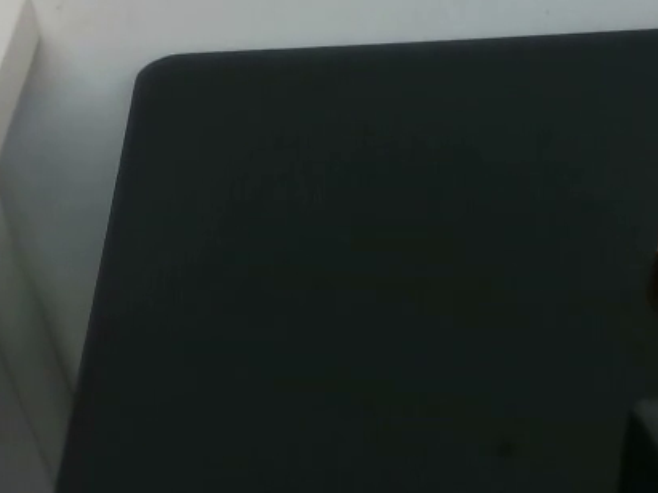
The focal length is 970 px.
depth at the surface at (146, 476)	46.2 cm
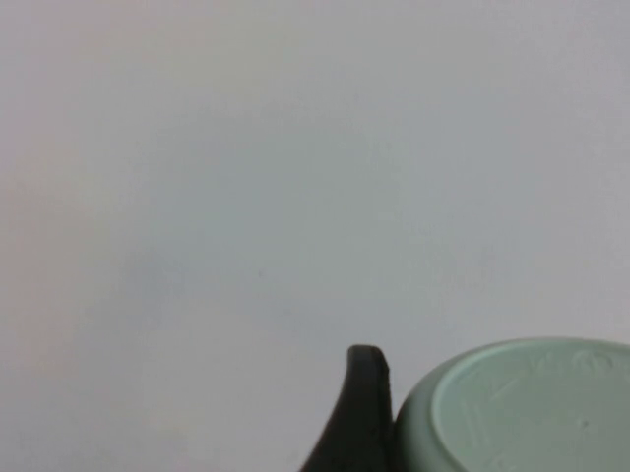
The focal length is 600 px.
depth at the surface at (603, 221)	56.6 cm
